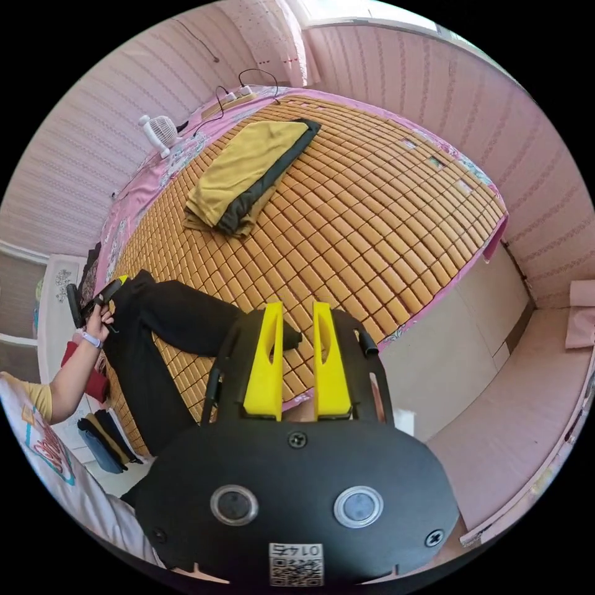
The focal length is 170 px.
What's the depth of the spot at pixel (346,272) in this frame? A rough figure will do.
about 0.23 meters
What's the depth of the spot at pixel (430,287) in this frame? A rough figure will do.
about 0.20 meters
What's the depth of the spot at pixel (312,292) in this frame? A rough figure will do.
about 0.24 meters
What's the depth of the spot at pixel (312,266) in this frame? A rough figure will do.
about 0.25 meters
